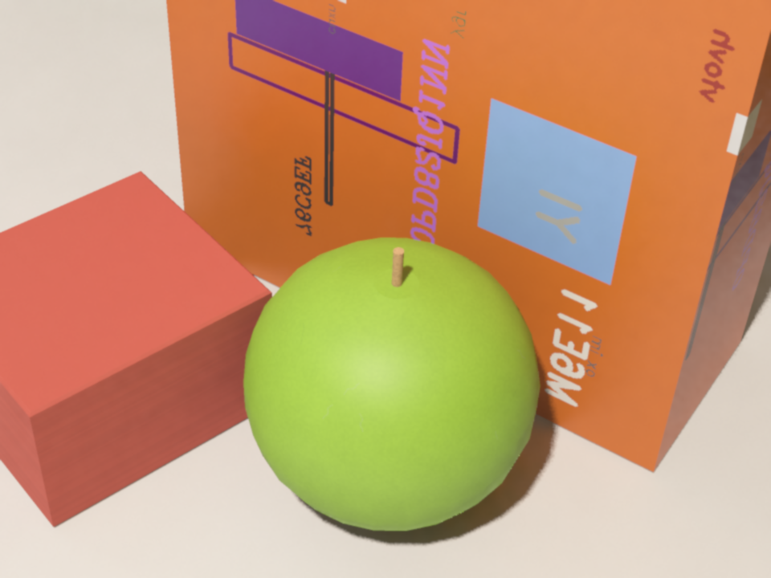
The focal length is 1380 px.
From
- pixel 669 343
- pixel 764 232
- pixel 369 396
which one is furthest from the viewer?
pixel 764 232

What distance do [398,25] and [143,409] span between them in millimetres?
115

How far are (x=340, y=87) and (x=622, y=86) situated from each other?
81 millimetres

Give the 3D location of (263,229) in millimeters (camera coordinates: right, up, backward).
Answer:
(-36, 18, -404)

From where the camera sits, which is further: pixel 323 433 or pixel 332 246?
pixel 332 246

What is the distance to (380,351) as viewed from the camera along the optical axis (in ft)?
1.019

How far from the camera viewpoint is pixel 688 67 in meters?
0.290

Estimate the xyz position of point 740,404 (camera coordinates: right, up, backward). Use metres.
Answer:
(0.100, -0.033, -0.389)

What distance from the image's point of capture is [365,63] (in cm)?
34.3

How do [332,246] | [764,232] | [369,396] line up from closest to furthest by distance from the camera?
1. [369,396]
2. [764,232]
3. [332,246]

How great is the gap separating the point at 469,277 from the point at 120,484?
0.107 metres

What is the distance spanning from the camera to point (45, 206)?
44.1cm

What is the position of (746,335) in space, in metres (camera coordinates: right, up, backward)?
(0.107, -0.014, -0.410)

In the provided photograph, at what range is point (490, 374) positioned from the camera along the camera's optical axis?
0.317 m

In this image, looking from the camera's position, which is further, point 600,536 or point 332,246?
point 332,246

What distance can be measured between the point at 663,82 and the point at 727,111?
15 mm

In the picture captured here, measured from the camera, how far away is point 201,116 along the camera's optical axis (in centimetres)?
39.1

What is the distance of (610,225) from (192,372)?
0.111m

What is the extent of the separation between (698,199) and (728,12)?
47mm

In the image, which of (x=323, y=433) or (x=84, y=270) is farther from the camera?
(x=84, y=270)

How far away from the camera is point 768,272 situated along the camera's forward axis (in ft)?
1.412

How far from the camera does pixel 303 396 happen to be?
314 mm

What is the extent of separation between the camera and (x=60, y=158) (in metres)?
0.459
